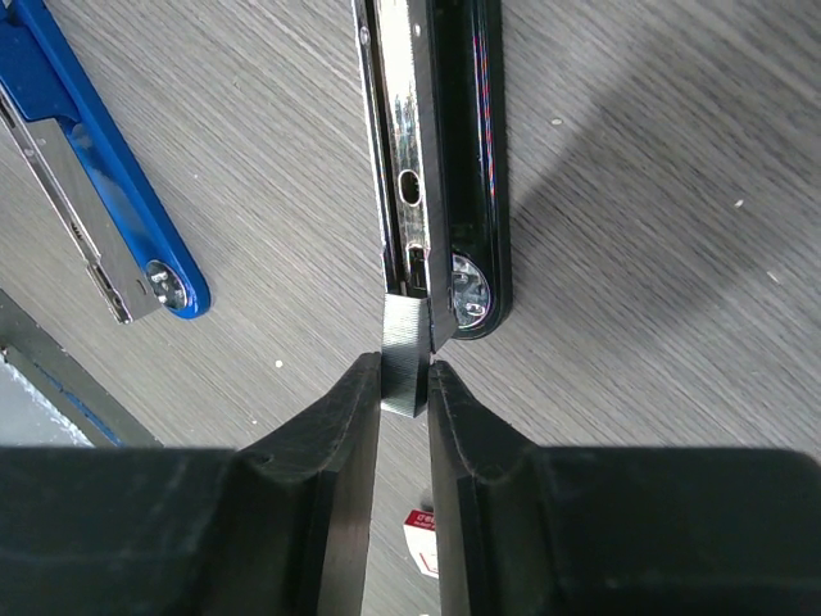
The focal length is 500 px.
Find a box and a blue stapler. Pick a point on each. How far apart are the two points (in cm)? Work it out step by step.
Box: at (422, 521), depth ~ 24.0 cm
Blue stapler: at (90, 180), depth ~ 22.4 cm
Difference in the image plane ~ 21.9 cm
Depth difference = 24.0 - 22.4 = 1.6 cm
Total distance = sqrt(difference in the image plane**2 + depth difference**2) = sqrt(21.9**2 + 1.6**2) = 22.0 cm
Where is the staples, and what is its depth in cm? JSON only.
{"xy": [407, 353], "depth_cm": 13.8}
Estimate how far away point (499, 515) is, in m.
0.047
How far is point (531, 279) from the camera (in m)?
0.161
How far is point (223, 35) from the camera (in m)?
0.174
